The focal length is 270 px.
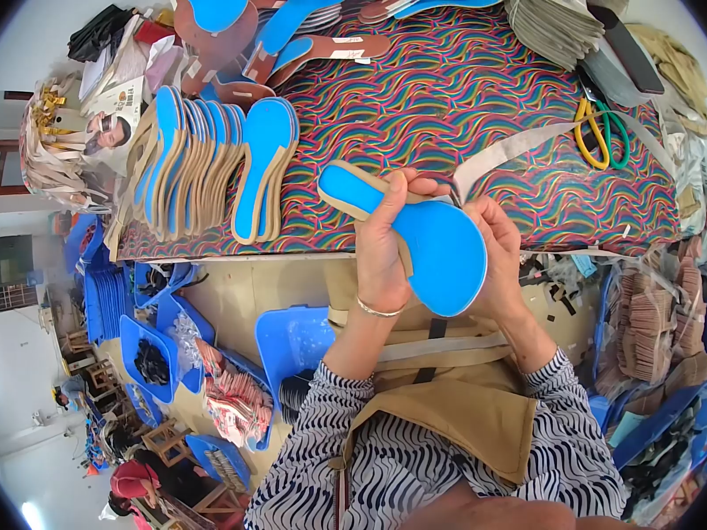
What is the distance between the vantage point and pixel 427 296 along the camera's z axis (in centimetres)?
23.2

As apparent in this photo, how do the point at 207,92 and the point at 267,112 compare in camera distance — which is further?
the point at 207,92

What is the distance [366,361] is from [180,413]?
2.388 meters

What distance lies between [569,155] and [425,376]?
14.82 inches

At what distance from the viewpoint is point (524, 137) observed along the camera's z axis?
0.875 feet

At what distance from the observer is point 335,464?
0.687ft

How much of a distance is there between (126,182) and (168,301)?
1049mm

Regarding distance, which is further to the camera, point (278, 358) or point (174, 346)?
point (174, 346)

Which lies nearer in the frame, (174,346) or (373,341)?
(373,341)

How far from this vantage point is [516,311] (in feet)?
0.818

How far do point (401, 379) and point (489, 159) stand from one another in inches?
13.03

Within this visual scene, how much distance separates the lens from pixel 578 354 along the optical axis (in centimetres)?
79.4

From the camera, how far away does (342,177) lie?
0.289m

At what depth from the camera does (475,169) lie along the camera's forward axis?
28.2 centimetres

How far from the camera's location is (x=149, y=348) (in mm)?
1357

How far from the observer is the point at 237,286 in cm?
133.4

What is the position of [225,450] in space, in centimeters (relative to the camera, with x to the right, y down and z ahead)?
(-92.5, 134.7, 146.7)

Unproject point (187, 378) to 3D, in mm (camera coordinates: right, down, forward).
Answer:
(-1067, 735, 1406)

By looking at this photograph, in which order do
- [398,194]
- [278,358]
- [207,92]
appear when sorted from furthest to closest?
[278,358], [207,92], [398,194]

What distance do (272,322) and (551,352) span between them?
1.074m

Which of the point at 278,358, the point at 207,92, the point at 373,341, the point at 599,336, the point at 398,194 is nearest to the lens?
the point at 398,194

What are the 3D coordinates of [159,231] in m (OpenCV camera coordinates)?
(-0.299, -0.050, 0.338)

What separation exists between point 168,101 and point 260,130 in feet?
0.488
